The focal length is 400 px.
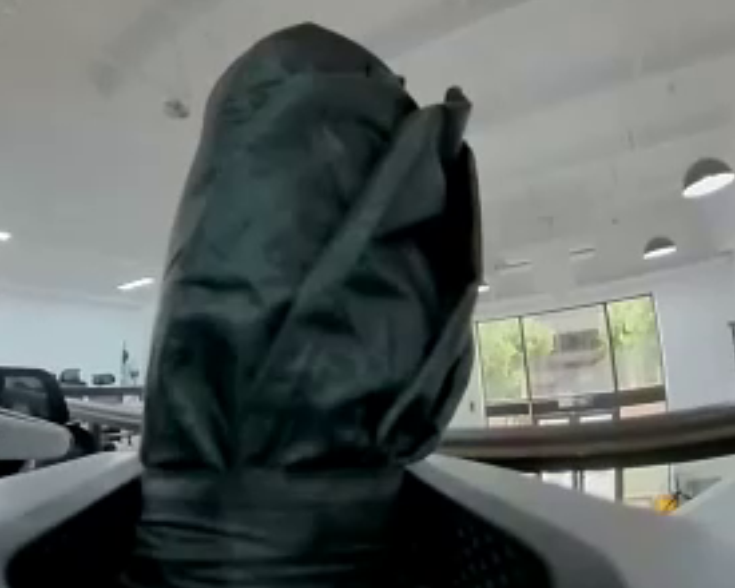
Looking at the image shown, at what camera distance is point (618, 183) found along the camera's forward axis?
527.3 cm

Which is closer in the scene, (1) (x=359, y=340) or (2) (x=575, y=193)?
(1) (x=359, y=340)

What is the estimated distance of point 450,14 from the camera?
9.526 ft

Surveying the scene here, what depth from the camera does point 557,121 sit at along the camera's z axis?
4234mm

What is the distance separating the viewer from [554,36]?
3.140 meters

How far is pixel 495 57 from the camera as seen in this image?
3.376m

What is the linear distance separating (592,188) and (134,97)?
18.988 ft

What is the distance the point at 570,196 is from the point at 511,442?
5831mm

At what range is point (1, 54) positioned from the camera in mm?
2041

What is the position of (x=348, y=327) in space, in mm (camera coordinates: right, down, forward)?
(-4, 8, 95)

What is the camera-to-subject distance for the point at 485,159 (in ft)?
15.920

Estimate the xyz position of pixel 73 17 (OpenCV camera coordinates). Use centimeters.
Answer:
(-207.8, -204.7, 203.6)

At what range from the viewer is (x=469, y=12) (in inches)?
112.86

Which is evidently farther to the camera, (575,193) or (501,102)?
(575,193)

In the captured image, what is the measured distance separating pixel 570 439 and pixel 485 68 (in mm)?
3796

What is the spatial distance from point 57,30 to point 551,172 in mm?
5620

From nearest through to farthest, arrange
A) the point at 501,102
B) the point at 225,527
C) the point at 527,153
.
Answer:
the point at 225,527, the point at 501,102, the point at 527,153
